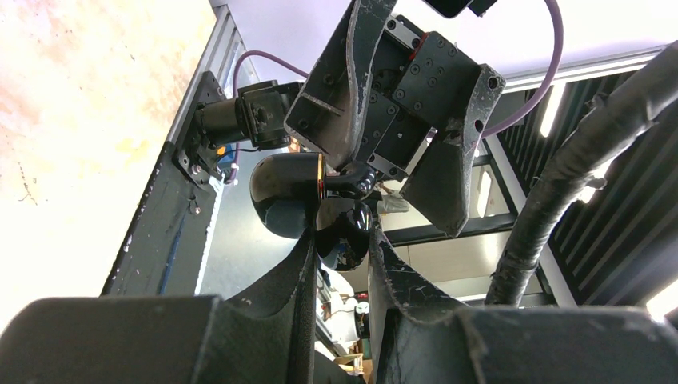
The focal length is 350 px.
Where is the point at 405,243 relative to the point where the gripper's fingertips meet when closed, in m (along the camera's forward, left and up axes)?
(4.375, -0.799, -0.654)

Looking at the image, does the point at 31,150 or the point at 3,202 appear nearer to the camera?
the point at 3,202

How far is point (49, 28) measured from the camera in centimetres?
28.2

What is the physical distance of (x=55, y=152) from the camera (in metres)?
0.269

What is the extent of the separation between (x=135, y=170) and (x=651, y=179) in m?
3.369

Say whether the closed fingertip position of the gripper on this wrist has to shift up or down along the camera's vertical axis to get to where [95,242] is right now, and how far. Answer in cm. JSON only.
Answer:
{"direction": "down", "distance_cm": 2.3}

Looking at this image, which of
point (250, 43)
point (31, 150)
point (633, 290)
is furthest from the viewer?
point (633, 290)

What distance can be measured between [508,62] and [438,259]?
4.035 m

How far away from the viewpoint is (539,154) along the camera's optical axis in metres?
4.092

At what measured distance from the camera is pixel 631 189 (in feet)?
9.186

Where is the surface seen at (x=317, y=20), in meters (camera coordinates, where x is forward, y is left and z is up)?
(0.693, 0.054, 0.346)

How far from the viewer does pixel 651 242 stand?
2.628 m

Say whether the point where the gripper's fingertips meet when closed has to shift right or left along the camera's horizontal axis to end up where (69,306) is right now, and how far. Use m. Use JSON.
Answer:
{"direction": "left", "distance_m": 0.027}

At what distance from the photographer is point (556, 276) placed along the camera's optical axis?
3979 millimetres

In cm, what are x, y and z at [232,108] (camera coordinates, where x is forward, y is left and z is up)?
(46.9, 15.3, 11.4)

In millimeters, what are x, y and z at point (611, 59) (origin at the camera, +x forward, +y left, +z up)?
(779, -609, 302)

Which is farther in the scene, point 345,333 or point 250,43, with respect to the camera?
point 345,333

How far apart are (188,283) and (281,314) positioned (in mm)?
392

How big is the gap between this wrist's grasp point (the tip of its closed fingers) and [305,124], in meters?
0.085

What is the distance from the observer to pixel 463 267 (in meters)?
4.481

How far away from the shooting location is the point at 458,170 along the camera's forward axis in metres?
0.187

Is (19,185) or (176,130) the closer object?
(19,185)

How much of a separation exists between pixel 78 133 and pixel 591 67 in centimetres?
95.9

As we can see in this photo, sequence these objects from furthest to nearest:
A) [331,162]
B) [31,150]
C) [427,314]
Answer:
1. [31,150]
2. [331,162]
3. [427,314]

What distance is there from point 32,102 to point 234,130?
0.235 m

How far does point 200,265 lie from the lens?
434mm

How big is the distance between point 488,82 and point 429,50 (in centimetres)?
4.4
